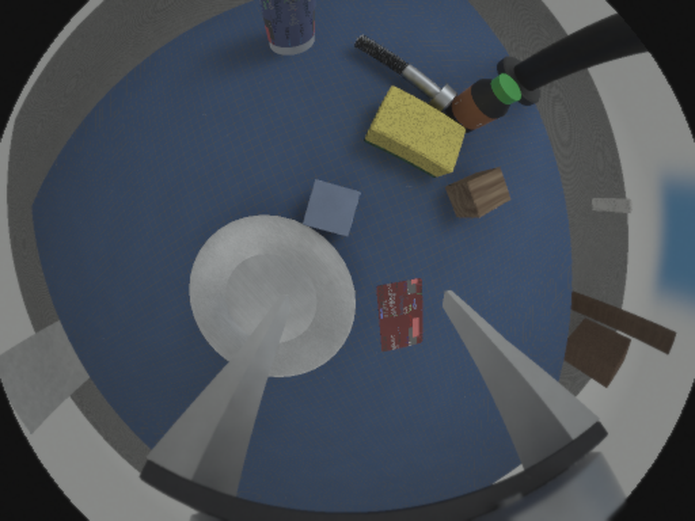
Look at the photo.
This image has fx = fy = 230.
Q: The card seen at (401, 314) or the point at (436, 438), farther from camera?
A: The point at (436, 438)
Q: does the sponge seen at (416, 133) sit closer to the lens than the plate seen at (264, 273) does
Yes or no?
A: Yes
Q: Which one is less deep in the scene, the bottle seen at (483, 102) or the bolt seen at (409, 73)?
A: The bottle
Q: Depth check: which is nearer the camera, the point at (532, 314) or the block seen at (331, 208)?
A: The block seen at (331, 208)
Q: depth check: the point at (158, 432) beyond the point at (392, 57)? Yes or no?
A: Yes
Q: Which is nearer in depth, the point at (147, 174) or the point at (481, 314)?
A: The point at (147, 174)
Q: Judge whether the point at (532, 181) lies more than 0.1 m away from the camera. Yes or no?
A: Yes
